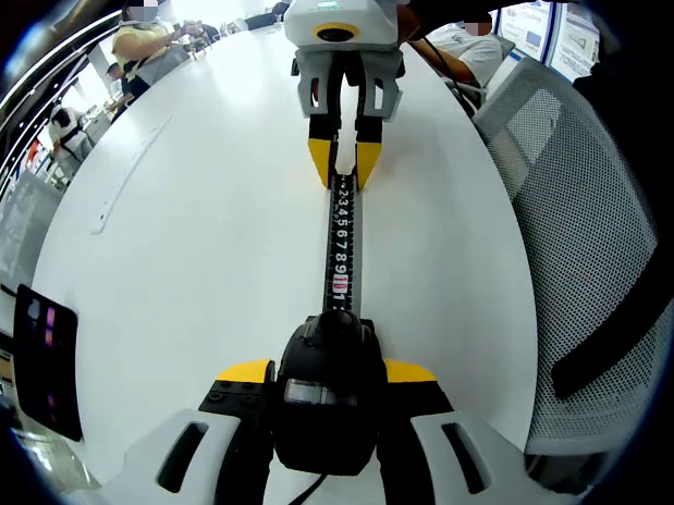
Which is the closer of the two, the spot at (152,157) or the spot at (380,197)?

Closer: the spot at (380,197)

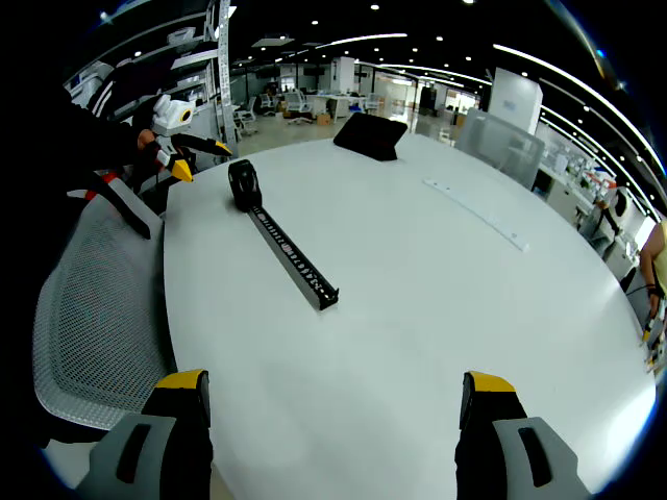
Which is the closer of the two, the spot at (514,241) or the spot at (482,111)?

Closer: the spot at (514,241)

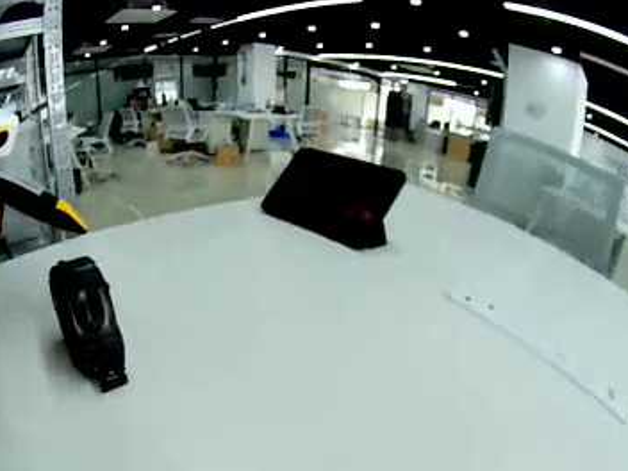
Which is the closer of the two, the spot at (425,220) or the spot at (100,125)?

Closer: the spot at (425,220)

